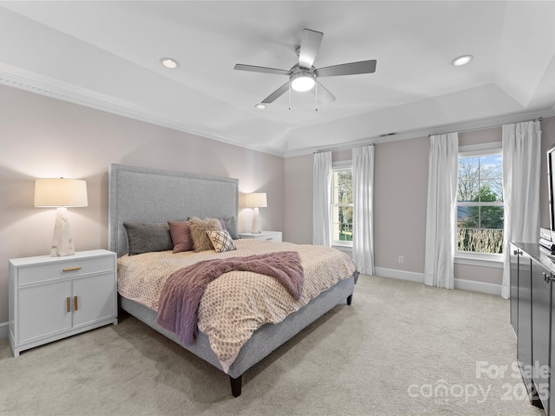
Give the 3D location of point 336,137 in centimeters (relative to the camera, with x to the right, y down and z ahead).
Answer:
(111, -134, 503)

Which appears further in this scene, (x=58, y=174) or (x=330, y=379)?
(x=58, y=174)

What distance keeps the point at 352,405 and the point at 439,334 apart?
4.76ft

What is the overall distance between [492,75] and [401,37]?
1.56 meters

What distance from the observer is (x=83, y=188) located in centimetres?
264

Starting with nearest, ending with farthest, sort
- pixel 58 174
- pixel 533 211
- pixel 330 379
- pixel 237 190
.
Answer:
pixel 330 379
pixel 58 174
pixel 533 211
pixel 237 190

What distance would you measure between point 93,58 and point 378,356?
12.8 ft

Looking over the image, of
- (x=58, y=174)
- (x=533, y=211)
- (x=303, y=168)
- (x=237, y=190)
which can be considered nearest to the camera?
(x=58, y=174)

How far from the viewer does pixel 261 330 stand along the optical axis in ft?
6.12

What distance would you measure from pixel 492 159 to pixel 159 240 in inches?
190

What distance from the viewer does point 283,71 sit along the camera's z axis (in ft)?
7.83

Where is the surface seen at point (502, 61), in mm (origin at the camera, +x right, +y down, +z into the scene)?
(2349, -1532, 2784)

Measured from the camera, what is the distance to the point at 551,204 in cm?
206

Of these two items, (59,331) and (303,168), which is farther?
(303,168)

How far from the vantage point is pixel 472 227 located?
13.5ft

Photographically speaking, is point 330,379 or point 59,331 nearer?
point 330,379

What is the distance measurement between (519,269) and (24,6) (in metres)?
4.36

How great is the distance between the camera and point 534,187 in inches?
136

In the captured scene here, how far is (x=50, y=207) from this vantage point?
9.08 feet

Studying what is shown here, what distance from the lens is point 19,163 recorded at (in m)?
2.57

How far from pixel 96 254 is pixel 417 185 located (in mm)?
4634

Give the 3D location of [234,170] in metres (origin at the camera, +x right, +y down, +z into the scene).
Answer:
(-0.81, -0.71, 4.91)

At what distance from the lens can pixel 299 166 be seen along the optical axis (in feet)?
19.3
